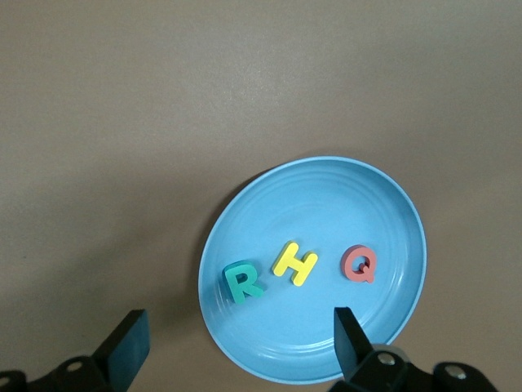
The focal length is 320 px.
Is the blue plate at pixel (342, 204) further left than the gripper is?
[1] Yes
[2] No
2
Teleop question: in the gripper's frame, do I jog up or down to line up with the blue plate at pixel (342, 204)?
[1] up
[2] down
1
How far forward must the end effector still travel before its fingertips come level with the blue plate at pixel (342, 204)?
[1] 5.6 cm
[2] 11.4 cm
2
